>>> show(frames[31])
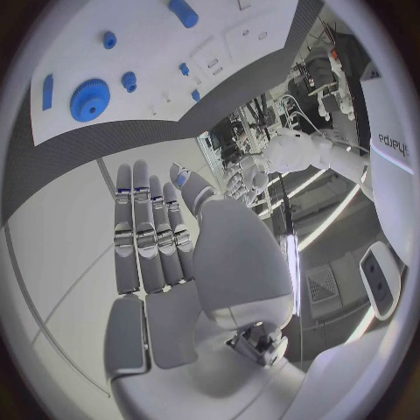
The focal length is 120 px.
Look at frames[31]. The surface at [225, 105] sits 47 cm from the camera.
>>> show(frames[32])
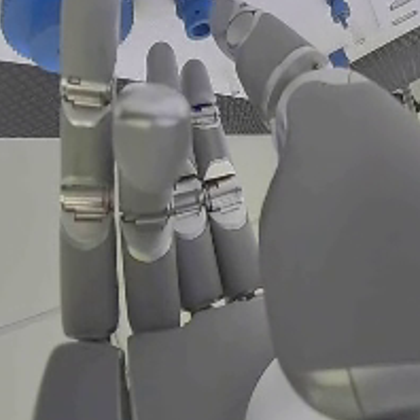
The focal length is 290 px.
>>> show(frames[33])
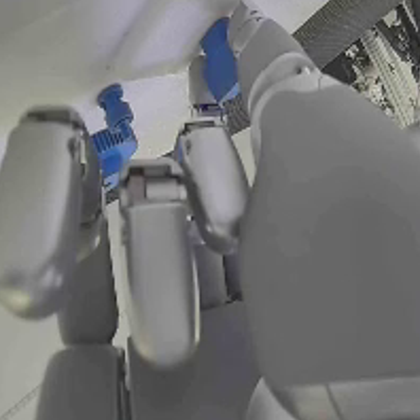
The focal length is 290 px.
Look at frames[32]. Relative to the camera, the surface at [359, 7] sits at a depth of 18 cm.
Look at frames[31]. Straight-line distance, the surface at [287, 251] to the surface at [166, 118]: 77 cm.
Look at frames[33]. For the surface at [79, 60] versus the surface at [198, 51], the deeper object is the surface at [198, 51].
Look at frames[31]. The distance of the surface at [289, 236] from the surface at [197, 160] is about 100 cm.
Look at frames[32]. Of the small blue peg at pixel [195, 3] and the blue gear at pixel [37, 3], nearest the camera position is the blue gear.
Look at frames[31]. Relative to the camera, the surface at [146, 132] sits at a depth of 33 cm.
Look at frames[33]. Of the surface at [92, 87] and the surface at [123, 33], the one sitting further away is the surface at [92, 87].
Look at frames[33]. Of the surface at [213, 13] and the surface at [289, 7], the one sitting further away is the surface at [289, 7].
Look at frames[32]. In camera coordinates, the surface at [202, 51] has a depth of 20 cm.
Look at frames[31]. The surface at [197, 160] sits 120 cm from the camera.
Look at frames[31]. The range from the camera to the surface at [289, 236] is 60 cm.
